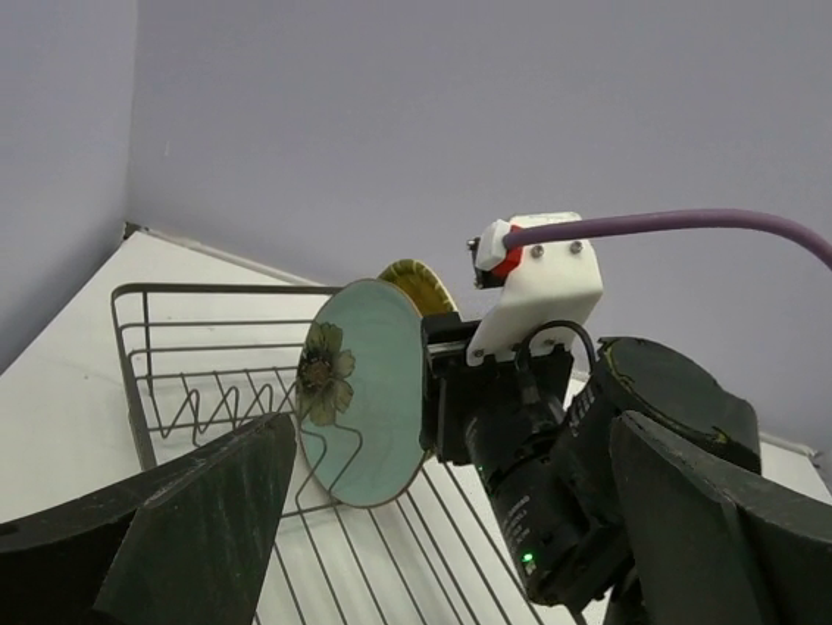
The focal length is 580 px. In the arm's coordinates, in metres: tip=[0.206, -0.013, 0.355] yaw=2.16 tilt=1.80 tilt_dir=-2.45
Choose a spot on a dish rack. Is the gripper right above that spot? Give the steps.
Dish rack: pixel (393, 603)
Where the gripper would land: below the picture
Error right in the picture: about 0.081 m
Error up in the picture: about 0.152 m
Picture right, in the arm's axes = (cos(yaw), sin(yaw)) = (cos(2.16), sin(2.16)) = (-0.556, 0.831)
Picture up, in the arm's axes = (-sin(yaw), cos(yaw)) = (-0.831, -0.556)
Move = error right * picture right + error up * picture up = 0.081 * (-0.556, 0.831) + 0.152 * (-0.831, -0.556) = (-0.171, -0.017) m
Target = tip + move = (0.206, -0.013) + (-0.171, -0.017) = (0.035, -0.030) m
Distance to move = sqrt((-0.171)^2 + (-0.017)^2) = 0.172 m
Lined up (within 0.02 m)? 0.172 >= 0.02, so no
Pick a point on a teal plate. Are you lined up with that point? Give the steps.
Teal plate: pixel (357, 400)
Where the gripper would land: below the picture
Error right in the picture: about 0.003 m
Error up in the picture: about 0.276 m
Picture right, in the arm's axes = (cos(yaw), sin(yaw)) = (cos(2.16), sin(2.16)) = (-0.556, 0.831)
Picture up, in the arm's axes = (-sin(yaw), cos(yaw)) = (-0.831, -0.556)
Move = error right * picture right + error up * picture up = 0.003 * (-0.556, 0.831) + 0.276 * (-0.831, -0.556) = (-0.231, -0.151) m
Target = tip + move = (0.206, -0.013) + (-0.231, -0.151) = (-0.025, -0.164) m
Distance to move = sqrt((-0.231)^2 + (-0.151)^2) = 0.276 m
Lined up (within 0.02 m)? 0.276 >= 0.02, so no
